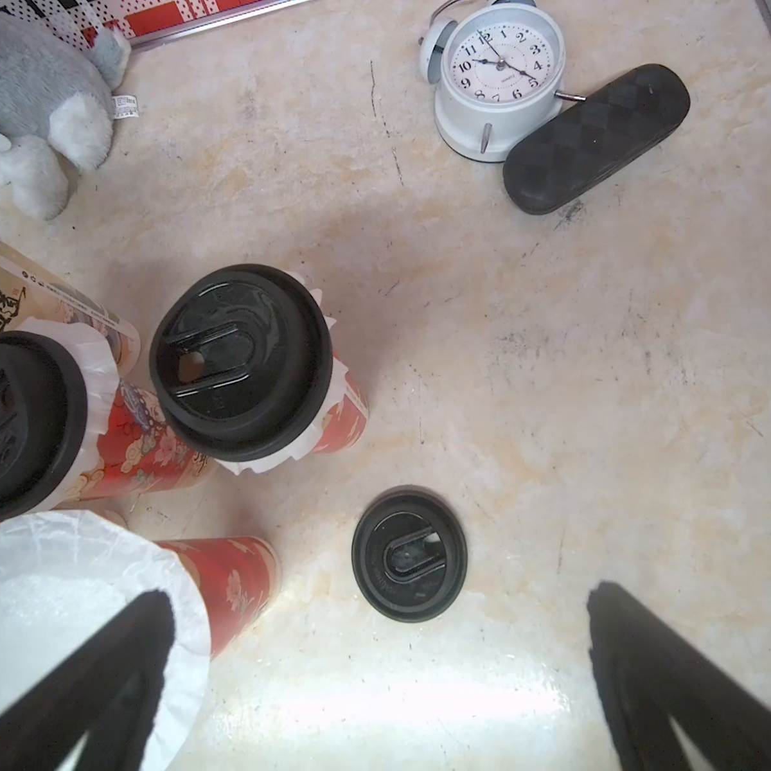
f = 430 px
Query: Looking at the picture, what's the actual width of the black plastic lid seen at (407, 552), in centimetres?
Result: 9 cm
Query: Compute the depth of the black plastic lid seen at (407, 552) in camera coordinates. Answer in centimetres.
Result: 33 cm
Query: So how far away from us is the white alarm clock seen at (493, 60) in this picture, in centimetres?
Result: 38 cm
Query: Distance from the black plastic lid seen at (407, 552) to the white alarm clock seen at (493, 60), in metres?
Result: 0.39 m
